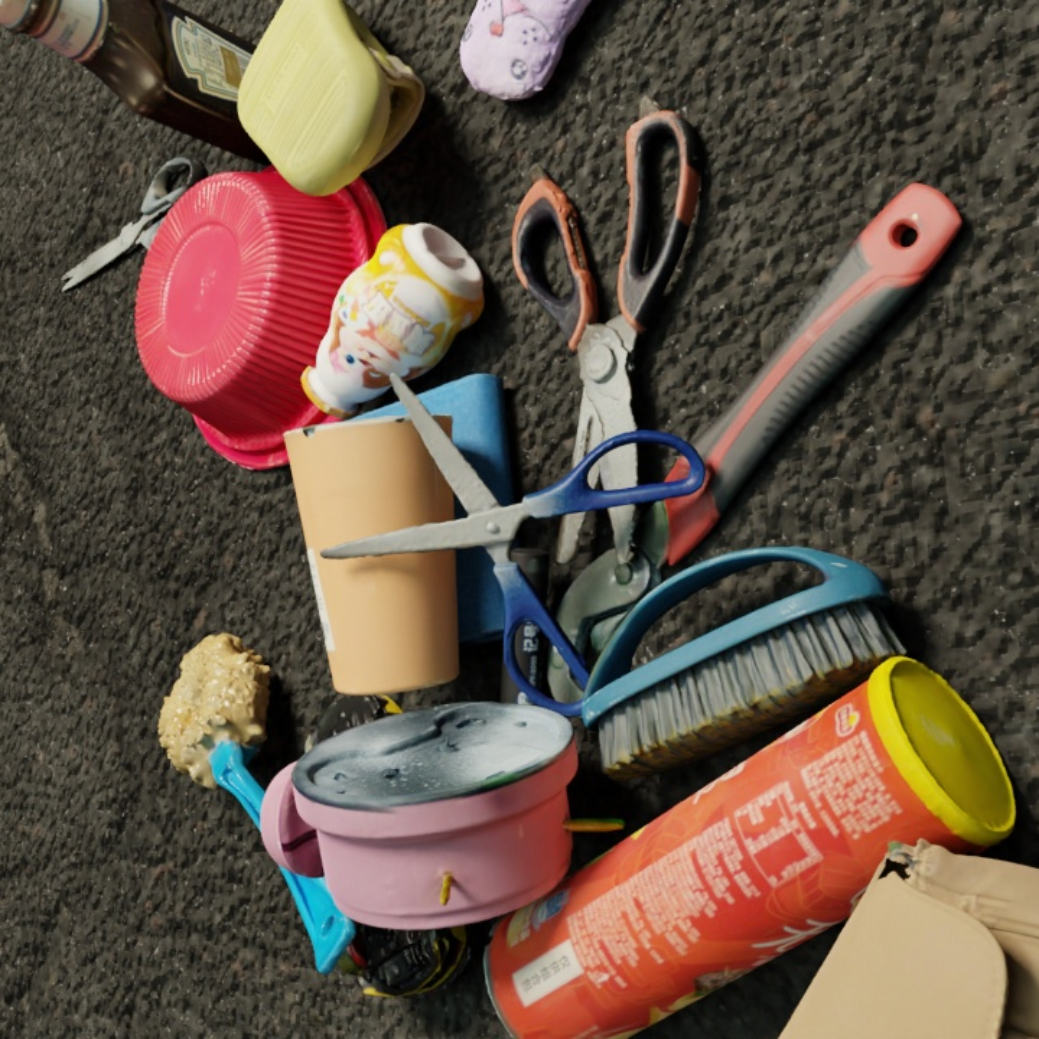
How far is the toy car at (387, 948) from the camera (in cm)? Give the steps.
Opposite edges: (335, 701), (423, 993)
Physical size across the line of sight ≈ 15.1 cm
Apparent size = √((423 − 335)² + (993 − 701)²) = 305 px
Focal length ≈ 1320 px
Depth = focal length × physical size ÷ apparent size = 1320 × 15.1 ÷ 305 = 65.4 cm
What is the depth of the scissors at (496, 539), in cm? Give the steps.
Opposite edges: (325, 548), (584, 690)
Physical size across the line of sight ≈ 12.7 cm
Apparent size = √((584 − 325)² + (690 − 548)²) = 295 px
Depth = focal length × physical size ÷ apparent size = 1320 × 12.7 ÷ 295 = 56.8 cm
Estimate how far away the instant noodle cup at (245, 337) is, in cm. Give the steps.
Opposite edges: (356, 179), (266, 470)
Physical size across the line of sight ≈ 17.8 cm
Apparent size = √((356 − 266)² + (470 − 179)²) = 305 px
Depth = focal length × physical size ÷ apparent size = 1320 × 17.8 ÷ 305 = 77.0 cm
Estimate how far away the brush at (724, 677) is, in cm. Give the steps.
Opposite edges: (581, 720), (883, 586)
Physical size across the line of sight ≈ 13.3 cm
Apparent size = √((883 − 581)² + (720 − 586)²) = 330 px
Depth = focal length × physical size ÷ apparent size = 1320 × 13.3 ÷ 330 = 53.2 cm
